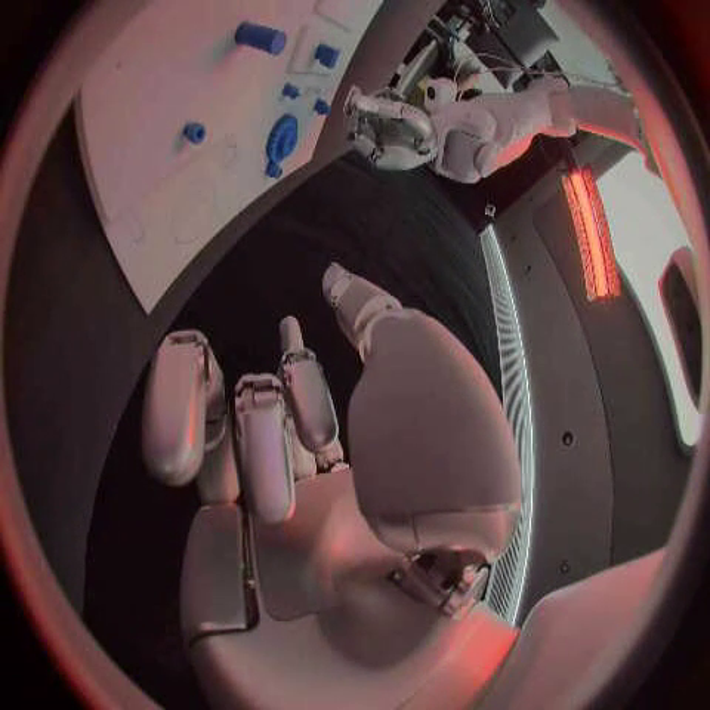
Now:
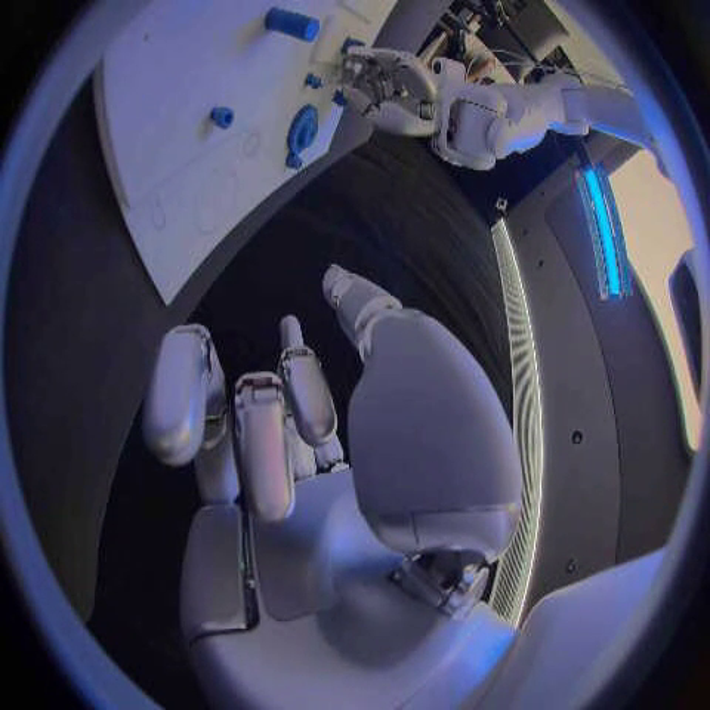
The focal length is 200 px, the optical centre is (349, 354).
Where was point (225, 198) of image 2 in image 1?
[203, 210]
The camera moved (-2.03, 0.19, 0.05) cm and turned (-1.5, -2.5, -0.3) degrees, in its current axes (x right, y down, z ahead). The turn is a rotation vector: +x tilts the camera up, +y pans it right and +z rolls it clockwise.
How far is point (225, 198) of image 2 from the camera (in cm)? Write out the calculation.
Same point in image 1: (203, 210)
Lens distortion: too large to triangulate
Depth ~ 17.0 cm
